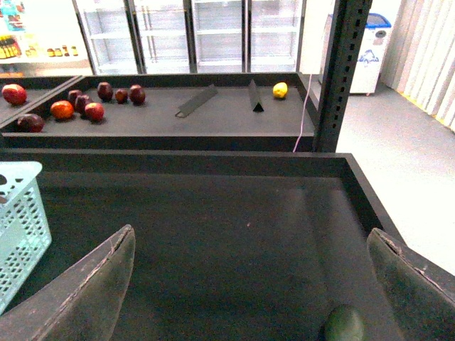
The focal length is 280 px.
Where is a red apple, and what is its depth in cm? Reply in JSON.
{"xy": [94, 109], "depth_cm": 119.3}
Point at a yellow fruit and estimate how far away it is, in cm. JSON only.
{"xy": [280, 89], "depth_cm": 135.9}
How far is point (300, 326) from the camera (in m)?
0.462
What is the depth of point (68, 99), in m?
1.328
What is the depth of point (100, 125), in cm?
116.2
